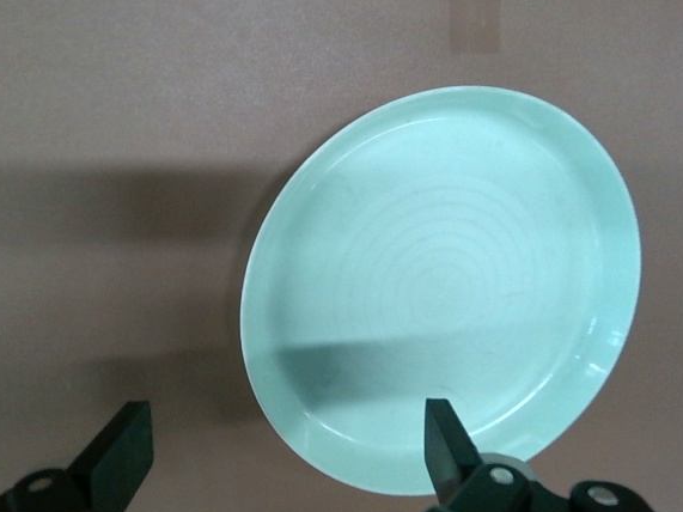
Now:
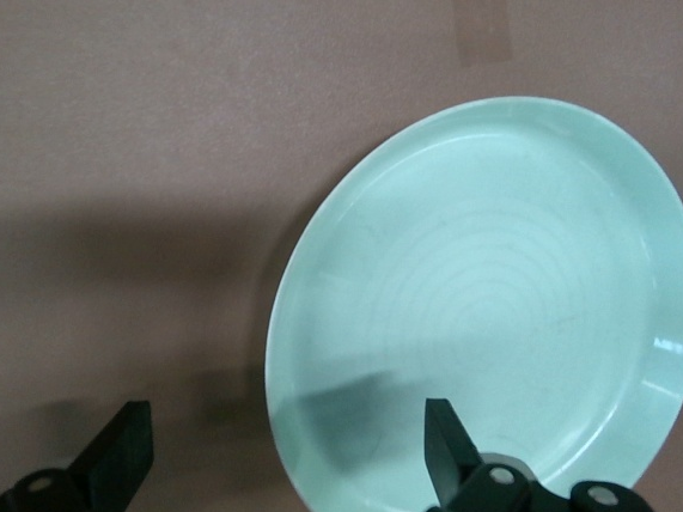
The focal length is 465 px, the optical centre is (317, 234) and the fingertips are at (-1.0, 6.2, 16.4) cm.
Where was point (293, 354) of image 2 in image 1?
[267, 300]
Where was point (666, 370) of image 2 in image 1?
[598, 348]
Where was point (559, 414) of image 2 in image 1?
[498, 375]
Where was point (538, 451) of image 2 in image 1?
[475, 404]
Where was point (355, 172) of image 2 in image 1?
[340, 138]
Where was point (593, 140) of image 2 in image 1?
[562, 137]
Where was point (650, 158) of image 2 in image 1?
[610, 161]
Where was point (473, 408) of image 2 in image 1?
[422, 362]
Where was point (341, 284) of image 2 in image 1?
[317, 238]
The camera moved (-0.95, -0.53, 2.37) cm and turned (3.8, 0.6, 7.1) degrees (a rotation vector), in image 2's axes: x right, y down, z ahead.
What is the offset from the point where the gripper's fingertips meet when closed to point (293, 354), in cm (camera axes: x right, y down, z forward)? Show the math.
Same point in image 1: (267, 300)
Lens distortion: small
Without the rotation = (267, 300) rotated by (-3.8, -0.6, -7.1) degrees = (272, 338)
Shift in x = 272 − 293 = -21 px
Pixels from centre = 272 − 317 = -45 px
Depth = (focal length × move right − pixels from centre × move ahead) ÷ shift = (465 × (-0.95) − (-45) × 2.37) ÷ (-21) = (-441.75 − (-106.65)) ÷ (-21) = -335.1 ÷ (-21) = 16.0 cm
Right of the camera = (x − centre x) × depth ÷ focal length = (293 − 317) × 16.0 ÷ 465 = -0.8 cm
Down from the camera = (y − centre y) × depth ÷ focal length = (354 − 234) × 16.0 ÷ 465 = 4.1 cm
Offset = (right, down, depth) − fingertips = (-0.8, 4.1, 16.0) − (-1.0, 6.2, 16.4) = (0.2, -2.1, -0.4) cm
Between the fingers? no
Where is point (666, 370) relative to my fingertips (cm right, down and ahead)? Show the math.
Same point in image 1: (598, 348)
Lens distortion: small
Without the rotation = (598, 348) rotated by (-3.8, -0.6, -7.1) degrees = (610, 344)
Shift in x = 610 − 666 = -56 px
Pixels from centre = 610 − 317 = 293 px
Depth = (focal length × move right − pixels from centre × move ahead) ÷ shift = (465 × (-0.95) − 293 × 2.37) ÷ (-56) = (-441.75 − 694.41) ÷ (-56) = -1136.16 ÷ (-56) = 20.3 cm
Right of the camera ≈ 15.4 cm
Down from the camera ≈ 6.0 cm
Offset = (right, down, depth) − fingertips = (15.4, 6.0, 20.3) − (-1.0, 6.2, 16.4) = (16.4, -0.2, 3.9) cm
Between the fingers? no
